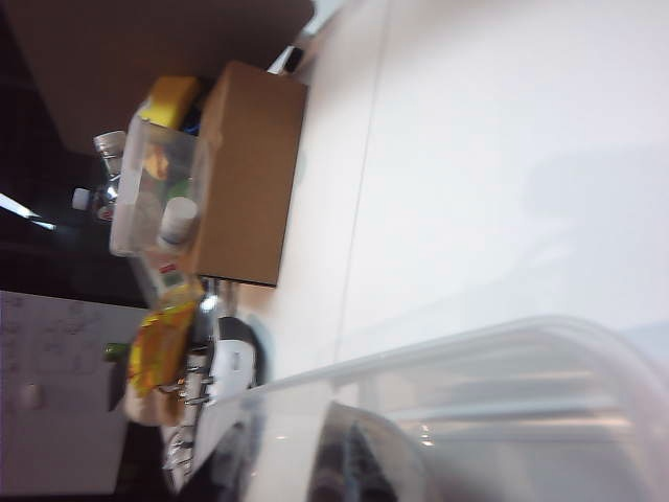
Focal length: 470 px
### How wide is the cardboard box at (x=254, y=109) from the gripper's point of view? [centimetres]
Roughly 9.0 cm.

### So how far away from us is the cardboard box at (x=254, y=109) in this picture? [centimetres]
I'd say 53.2 cm.

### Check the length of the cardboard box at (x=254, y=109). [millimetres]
That's around 236 mm.

